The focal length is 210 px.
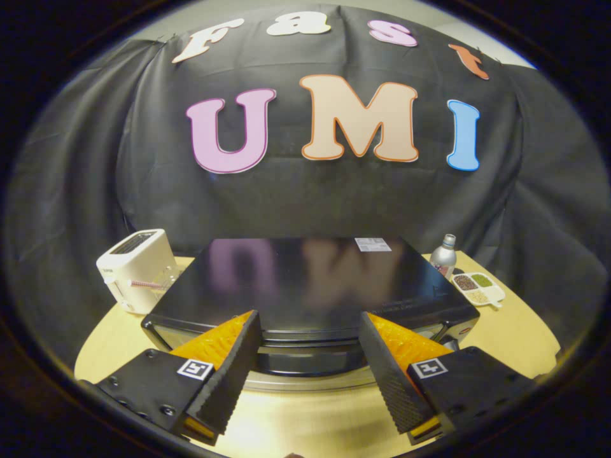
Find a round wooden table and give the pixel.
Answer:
[515, 338]

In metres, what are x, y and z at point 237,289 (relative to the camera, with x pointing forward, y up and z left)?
(0.196, -0.069, 0.070)

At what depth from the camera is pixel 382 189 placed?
1.901ft

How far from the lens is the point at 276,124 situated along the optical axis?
1.658 feet

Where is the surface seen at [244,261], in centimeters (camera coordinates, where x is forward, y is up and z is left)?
(24.8, -4.6, 7.6)

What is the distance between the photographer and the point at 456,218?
610 millimetres

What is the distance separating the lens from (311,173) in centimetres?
56.6

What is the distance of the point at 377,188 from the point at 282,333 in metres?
0.543

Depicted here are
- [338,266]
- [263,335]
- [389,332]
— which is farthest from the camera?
[338,266]

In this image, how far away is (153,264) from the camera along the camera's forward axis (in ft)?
1.207

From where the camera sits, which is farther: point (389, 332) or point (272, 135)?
point (272, 135)

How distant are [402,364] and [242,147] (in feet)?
2.031

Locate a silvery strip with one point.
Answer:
[310, 381]

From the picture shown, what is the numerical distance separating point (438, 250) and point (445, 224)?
0.311m

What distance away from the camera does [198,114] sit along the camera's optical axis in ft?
1.596

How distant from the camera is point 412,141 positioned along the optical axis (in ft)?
1.662

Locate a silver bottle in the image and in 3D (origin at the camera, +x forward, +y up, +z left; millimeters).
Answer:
(443, 256), at (373, -65, -296)

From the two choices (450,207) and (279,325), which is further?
(450,207)

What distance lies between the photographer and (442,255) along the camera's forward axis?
14.85 inches

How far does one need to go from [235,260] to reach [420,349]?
23.0 centimetres

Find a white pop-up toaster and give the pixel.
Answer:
[135,270]

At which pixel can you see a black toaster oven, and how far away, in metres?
(310, 280), 0.213 metres
